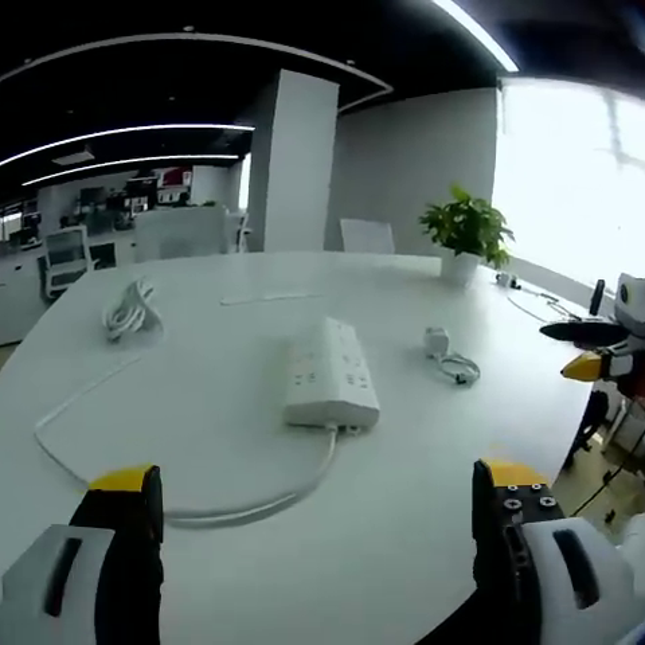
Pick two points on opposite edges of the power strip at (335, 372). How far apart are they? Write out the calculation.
Physical size ≈ 9.0 cm
Edge pixels: (288, 371), (368, 374)
Size in pixels = sqrt((368 - 288)^2 + (374 - 371)^2) = 80 px
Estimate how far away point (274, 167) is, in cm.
247.3
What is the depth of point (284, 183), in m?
2.586
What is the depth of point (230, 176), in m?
4.944
